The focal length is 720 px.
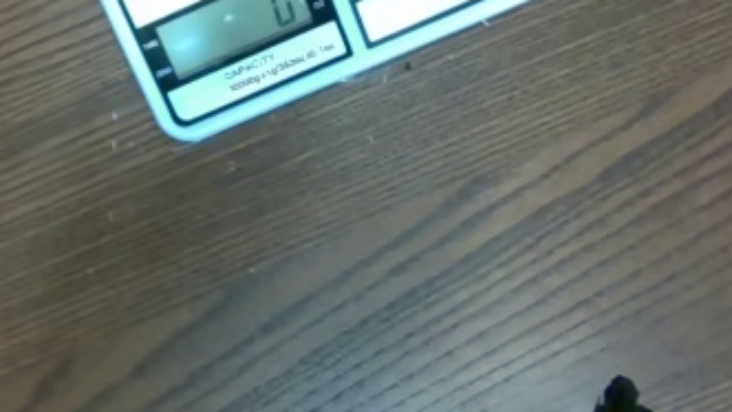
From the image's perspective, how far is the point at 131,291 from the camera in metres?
0.275

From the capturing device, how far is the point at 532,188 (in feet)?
0.956

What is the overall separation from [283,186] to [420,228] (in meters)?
0.056

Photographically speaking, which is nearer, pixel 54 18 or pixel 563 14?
pixel 54 18

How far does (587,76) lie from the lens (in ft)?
0.937

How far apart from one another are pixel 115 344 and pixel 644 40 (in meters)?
0.237

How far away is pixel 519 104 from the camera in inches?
11.18

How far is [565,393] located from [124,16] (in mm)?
229

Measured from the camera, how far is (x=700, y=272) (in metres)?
0.309

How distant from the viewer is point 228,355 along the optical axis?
0.941 feet

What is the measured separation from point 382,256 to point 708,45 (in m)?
0.147

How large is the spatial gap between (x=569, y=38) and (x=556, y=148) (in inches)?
1.65

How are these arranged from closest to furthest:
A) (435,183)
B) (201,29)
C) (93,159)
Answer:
(201,29)
(93,159)
(435,183)

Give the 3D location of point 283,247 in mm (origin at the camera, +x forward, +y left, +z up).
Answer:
(281, 33, -16)

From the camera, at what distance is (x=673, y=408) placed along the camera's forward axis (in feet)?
1.049

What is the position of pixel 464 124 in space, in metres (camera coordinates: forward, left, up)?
(0.282, -0.036, 0.031)

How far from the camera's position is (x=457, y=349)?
11.84 inches

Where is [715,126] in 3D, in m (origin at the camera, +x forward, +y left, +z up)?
(0.297, -0.133, 0.031)

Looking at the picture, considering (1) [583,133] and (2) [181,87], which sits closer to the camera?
(2) [181,87]

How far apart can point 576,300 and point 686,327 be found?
0.155 ft

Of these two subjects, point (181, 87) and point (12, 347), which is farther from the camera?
point (12, 347)

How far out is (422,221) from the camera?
28.8cm

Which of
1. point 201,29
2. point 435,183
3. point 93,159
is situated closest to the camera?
point 201,29
